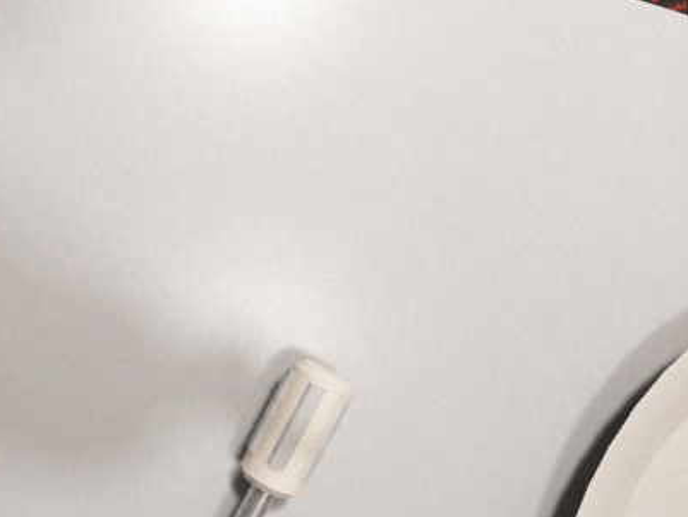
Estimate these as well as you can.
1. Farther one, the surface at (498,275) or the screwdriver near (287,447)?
My answer is the surface at (498,275).
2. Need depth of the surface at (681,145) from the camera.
Estimated at 28.8 centimetres.
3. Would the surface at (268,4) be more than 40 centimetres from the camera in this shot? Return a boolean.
False
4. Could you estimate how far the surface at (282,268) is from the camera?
It's about 24.2 centimetres away.
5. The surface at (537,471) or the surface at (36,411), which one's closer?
It looks like the surface at (36,411) is nearer.
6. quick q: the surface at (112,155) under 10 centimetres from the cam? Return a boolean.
False
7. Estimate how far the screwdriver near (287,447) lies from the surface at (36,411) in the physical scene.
They're about 8.7 centimetres apart.
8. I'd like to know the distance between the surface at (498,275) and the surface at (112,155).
My estimate is 14.8 centimetres.
